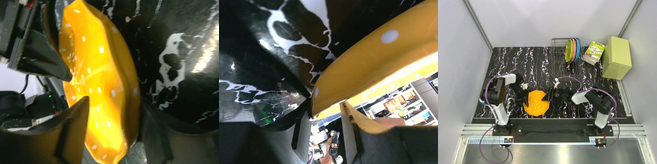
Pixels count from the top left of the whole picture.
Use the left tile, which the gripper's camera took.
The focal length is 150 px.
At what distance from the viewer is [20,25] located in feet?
0.592

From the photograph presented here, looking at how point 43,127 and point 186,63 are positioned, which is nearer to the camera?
point 43,127

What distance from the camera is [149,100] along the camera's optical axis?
0.142 metres

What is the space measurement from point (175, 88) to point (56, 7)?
0.291m

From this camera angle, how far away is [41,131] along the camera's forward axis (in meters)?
0.069

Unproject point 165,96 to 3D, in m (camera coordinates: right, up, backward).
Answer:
(0.048, -0.012, -0.126)

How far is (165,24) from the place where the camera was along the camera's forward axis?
4.48 inches

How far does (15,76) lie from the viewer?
638mm

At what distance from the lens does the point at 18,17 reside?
17.6 cm

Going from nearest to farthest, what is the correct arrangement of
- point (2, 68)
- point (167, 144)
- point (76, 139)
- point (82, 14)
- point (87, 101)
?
point (167, 144) < point (76, 139) < point (87, 101) < point (82, 14) < point (2, 68)

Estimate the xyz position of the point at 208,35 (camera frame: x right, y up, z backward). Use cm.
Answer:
(6.2, 2.9, -9.1)

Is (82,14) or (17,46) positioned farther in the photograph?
(17,46)

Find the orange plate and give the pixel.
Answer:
[101, 83]

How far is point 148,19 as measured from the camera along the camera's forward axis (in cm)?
12.6

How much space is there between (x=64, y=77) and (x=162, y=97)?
0.155 meters

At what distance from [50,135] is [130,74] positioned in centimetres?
7.7

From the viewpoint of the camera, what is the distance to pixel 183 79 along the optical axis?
0.110 m

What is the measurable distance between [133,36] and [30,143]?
0.407 feet
